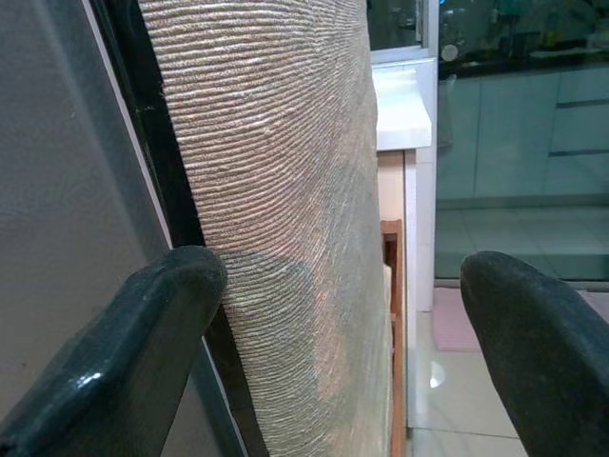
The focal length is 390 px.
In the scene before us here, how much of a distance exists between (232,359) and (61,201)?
0.220 ft

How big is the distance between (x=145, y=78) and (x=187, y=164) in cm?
2.0

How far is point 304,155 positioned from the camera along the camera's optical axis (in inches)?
4.56

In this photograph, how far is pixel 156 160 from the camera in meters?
0.093

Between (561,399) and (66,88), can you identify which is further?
(66,88)

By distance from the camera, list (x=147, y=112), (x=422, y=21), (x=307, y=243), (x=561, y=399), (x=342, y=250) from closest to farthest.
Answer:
(x=561, y=399) < (x=147, y=112) < (x=307, y=243) < (x=342, y=250) < (x=422, y=21)

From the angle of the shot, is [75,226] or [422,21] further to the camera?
[422,21]

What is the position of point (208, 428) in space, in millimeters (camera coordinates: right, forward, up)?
(-38, 151, -76)

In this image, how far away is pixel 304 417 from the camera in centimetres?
14.0

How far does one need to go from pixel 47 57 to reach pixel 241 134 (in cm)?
4.8

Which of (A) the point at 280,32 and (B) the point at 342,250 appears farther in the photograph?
(B) the point at 342,250

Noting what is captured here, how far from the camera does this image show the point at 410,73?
101.9 centimetres

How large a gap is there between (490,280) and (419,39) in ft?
3.771

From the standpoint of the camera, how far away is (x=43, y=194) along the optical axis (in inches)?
4.07

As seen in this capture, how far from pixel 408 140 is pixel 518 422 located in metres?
0.559

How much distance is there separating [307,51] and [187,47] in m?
0.046

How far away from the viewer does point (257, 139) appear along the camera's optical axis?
0.095m

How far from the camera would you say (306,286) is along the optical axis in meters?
0.123

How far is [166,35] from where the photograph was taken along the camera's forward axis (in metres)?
0.080

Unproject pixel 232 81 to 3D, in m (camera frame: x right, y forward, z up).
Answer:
(-0.017, 0.088, 0.034)

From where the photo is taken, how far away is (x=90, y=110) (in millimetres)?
96

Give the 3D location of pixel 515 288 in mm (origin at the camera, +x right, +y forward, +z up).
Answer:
(42, 78, -11)

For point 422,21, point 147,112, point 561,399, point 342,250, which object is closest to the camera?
point 561,399
